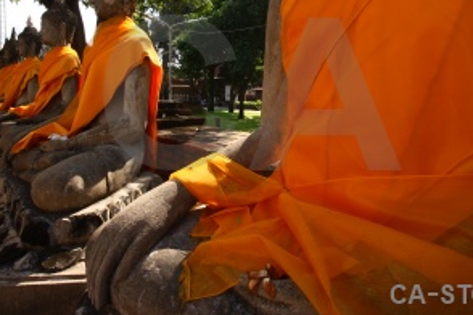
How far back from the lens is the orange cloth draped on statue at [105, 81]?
375.4 cm or so.
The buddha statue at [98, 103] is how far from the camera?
The buddha statue at [98, 103] sits about 377.2 cm away.
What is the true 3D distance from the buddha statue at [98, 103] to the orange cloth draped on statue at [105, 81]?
13.3 cm
